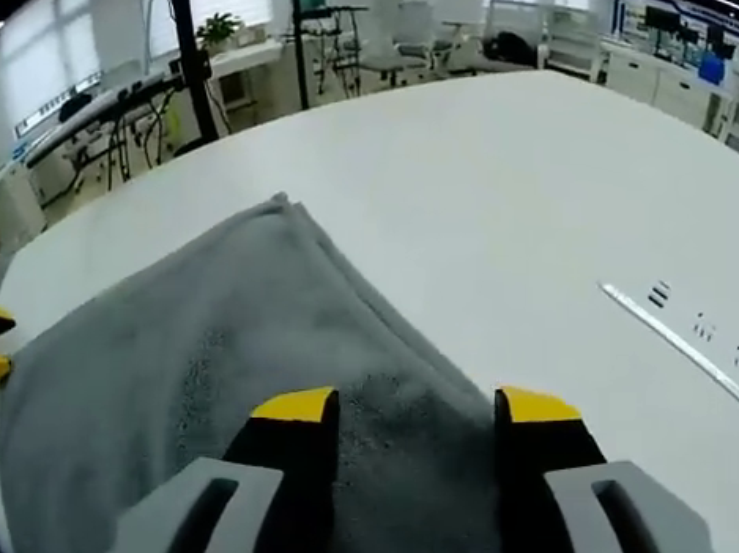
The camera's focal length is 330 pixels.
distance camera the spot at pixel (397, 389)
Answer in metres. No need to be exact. 0.14 metres
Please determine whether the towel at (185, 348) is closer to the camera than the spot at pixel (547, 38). yes
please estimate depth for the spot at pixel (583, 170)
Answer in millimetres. 267 millimetres
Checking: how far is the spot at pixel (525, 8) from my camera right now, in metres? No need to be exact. 1.68 metres
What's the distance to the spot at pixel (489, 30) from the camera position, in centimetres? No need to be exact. 188 centimetres
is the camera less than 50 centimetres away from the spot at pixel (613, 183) yes
